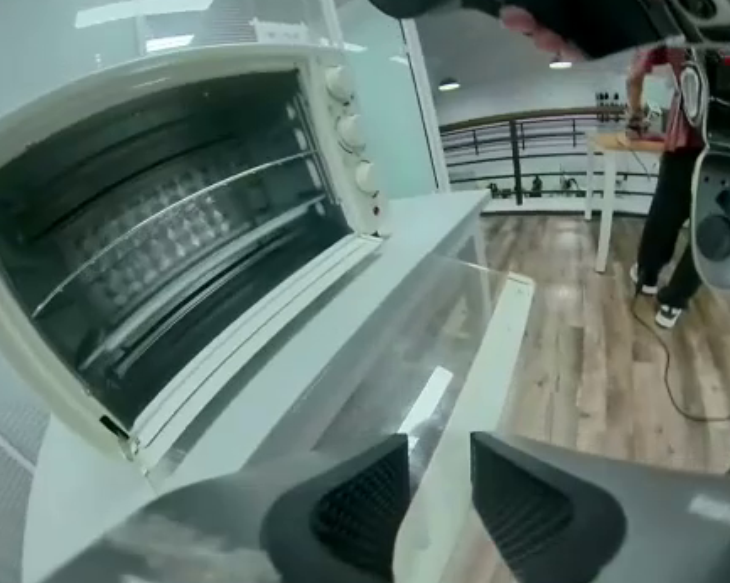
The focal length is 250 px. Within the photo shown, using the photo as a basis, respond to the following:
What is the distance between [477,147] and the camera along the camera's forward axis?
2246mm

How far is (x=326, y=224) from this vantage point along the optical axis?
1.170 ft

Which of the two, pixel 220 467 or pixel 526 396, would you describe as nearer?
pixel 220 467

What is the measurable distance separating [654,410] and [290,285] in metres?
1.104

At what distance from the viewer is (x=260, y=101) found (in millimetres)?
293

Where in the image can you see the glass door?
(393, 349)

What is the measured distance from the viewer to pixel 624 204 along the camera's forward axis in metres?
1.492

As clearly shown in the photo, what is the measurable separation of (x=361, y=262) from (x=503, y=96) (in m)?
6.126

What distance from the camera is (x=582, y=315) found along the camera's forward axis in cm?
90.4

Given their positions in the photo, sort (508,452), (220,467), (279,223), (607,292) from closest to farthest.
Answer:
(508,452)
(220,467)
(279,223)
(607,292)

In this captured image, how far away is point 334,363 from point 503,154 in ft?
9.156

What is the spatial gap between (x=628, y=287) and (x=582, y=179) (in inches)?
63.80

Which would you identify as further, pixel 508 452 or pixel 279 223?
pixel 279 223

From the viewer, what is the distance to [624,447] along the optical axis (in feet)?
1.421

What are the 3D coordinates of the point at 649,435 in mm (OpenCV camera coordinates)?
(853, 465, 401)

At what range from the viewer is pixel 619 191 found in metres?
1.496

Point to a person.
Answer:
[681,135]

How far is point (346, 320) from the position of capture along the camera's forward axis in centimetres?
23.4

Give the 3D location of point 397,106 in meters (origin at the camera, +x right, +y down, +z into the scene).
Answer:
(0.177, -1.453, 1.768)
